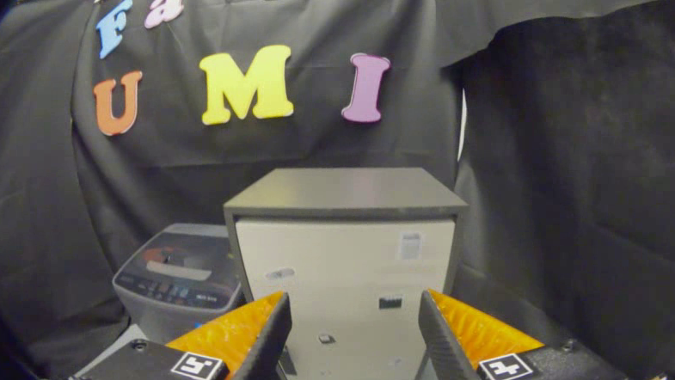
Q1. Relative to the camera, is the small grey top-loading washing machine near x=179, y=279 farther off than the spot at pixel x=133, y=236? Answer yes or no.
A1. no

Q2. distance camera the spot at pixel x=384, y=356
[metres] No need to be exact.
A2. around 0.51 m

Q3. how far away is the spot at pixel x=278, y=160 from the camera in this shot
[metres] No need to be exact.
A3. around 1.02 m

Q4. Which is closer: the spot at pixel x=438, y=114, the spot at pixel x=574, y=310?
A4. the spot at pixel x=574, y=310

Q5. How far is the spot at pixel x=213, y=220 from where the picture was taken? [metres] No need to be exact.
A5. around 1.08 m

